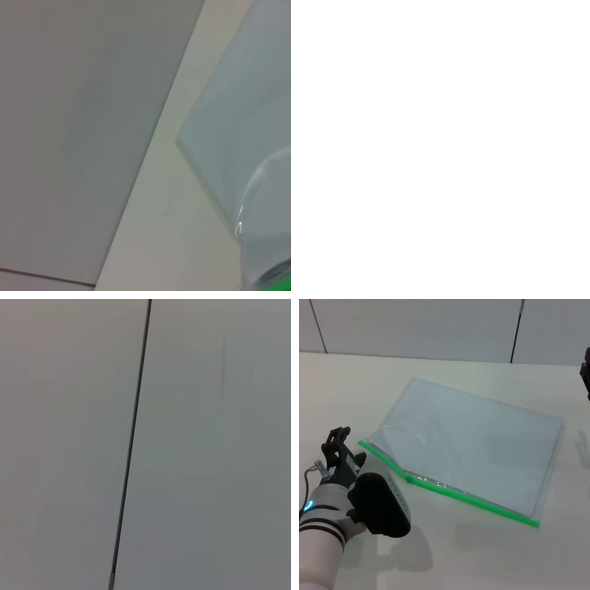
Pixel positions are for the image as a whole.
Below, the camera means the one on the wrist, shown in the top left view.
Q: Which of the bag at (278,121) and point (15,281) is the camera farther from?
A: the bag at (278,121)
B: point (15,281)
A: B
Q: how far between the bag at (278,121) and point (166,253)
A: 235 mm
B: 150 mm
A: B
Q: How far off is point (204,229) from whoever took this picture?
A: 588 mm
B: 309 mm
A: B
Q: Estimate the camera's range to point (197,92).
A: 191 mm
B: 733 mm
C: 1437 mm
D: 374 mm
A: D
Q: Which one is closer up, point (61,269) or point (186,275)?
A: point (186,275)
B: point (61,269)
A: A
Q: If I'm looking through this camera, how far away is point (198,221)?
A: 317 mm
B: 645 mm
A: A
